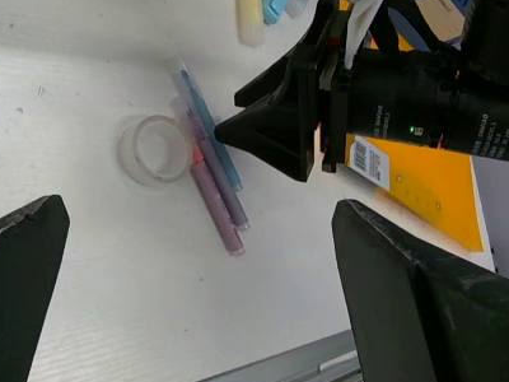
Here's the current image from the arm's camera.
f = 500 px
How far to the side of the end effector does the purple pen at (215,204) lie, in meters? 0.004 meters to the right.
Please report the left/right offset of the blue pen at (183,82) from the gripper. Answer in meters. 0.022 meters to the left.
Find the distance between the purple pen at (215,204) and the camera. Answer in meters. Approximately 0.386 meters.
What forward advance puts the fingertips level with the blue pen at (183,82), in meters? Approximately 0.213 meters.
